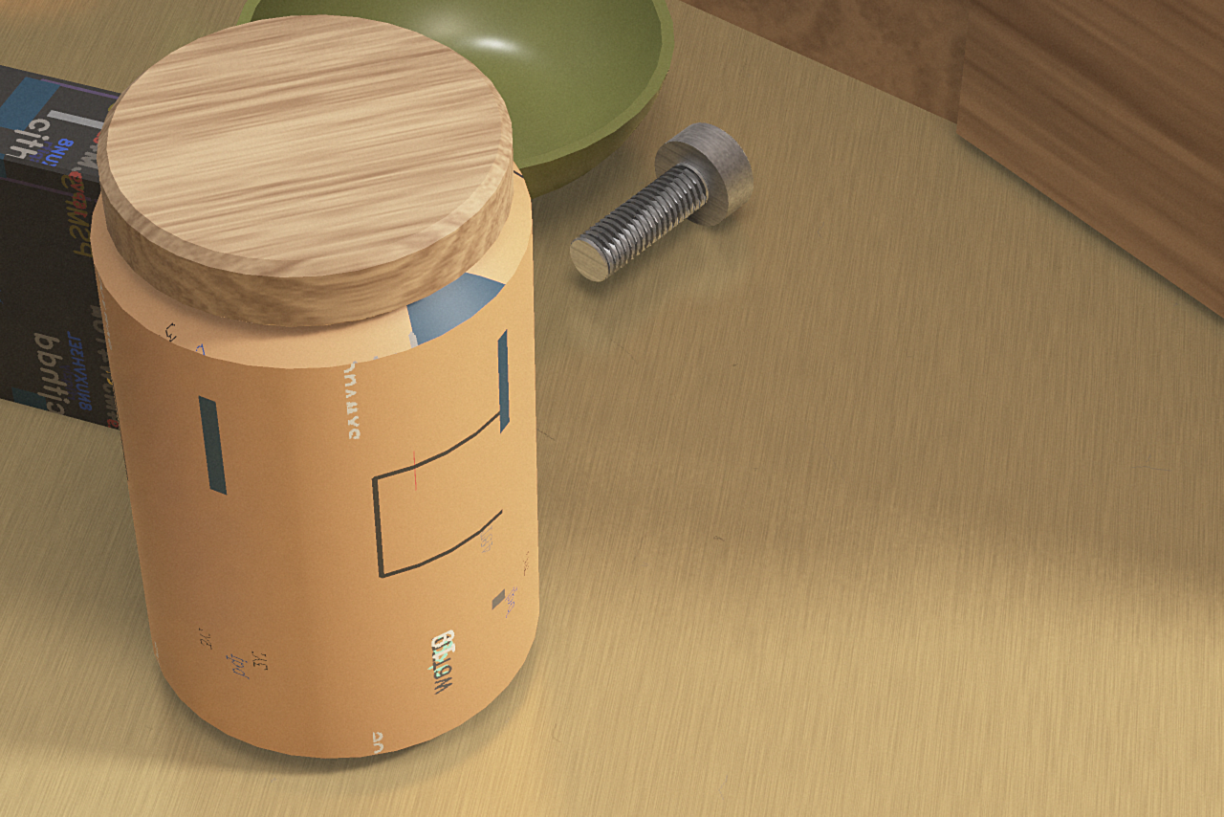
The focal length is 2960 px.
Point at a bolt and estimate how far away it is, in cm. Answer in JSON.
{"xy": [679, 192], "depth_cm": 69.2}
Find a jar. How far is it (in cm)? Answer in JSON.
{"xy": [324, 380], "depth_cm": 51.1}
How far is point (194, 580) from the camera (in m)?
0.557
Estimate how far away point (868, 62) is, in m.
0.742
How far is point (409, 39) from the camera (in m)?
0.543
